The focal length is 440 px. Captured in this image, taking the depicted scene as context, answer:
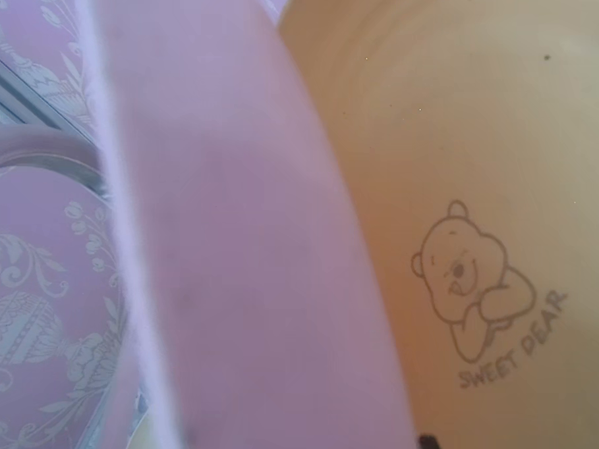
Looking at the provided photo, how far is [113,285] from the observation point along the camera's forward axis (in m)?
0.736

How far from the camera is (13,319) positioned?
630mm

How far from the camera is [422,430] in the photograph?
0.447 feet

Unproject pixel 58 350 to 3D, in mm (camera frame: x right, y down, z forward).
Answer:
(-319, 160, 675)

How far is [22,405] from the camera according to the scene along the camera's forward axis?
0.645 m

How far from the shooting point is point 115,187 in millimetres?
56

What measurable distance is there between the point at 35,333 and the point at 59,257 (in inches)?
3.73

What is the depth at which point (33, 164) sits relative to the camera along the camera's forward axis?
0.186m

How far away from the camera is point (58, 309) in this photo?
67.4cm

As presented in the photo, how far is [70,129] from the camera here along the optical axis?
0.636 meters

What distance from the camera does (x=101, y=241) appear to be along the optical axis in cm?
71.5

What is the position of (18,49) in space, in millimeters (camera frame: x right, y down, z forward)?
(-300, -181, 540)

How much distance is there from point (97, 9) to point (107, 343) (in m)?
0.745

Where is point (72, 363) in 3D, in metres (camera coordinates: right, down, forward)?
(-0.309, 0.181, 0.692)
